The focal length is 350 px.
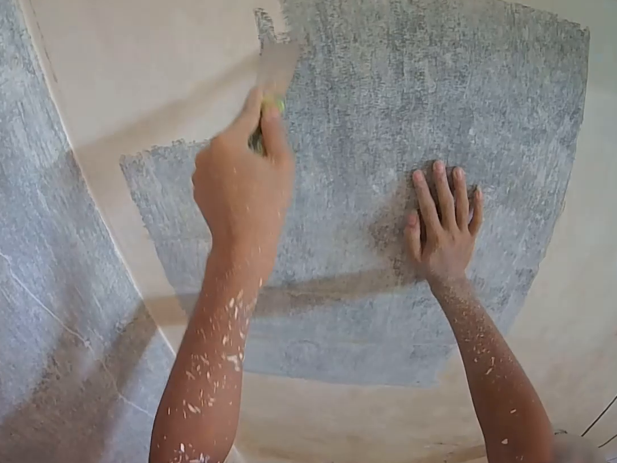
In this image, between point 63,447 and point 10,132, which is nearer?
point 10,132

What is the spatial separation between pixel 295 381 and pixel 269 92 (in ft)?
2.16

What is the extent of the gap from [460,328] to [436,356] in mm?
265

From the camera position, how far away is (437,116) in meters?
0.36

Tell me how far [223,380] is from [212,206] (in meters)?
0.14

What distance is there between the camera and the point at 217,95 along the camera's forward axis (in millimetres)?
391

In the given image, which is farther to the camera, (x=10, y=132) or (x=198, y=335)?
(x=10, y=132)

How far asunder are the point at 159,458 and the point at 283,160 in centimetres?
28.9

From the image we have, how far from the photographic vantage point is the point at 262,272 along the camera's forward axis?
26.2 centimetres

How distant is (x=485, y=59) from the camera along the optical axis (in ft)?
1.02

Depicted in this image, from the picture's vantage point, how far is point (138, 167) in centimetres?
45.9

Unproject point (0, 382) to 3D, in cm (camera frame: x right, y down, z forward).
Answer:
(-40.4, 19.5, 29.4)

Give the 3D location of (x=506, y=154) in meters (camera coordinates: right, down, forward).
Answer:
(0.245, -0.098, 0.371)

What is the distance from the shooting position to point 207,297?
10.38 inches

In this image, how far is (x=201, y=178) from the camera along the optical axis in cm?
26.7

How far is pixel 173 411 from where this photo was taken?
0.25 meters

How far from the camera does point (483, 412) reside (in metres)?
0.32

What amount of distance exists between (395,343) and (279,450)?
2.696 ft

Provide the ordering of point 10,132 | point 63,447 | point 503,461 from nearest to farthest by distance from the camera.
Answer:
point 503,461, point 10,132, point 63,447

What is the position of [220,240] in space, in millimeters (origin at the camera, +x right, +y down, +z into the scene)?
(-68, 6, 264)

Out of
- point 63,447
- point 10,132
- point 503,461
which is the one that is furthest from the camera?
point 63,447

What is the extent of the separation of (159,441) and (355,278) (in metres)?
0.36
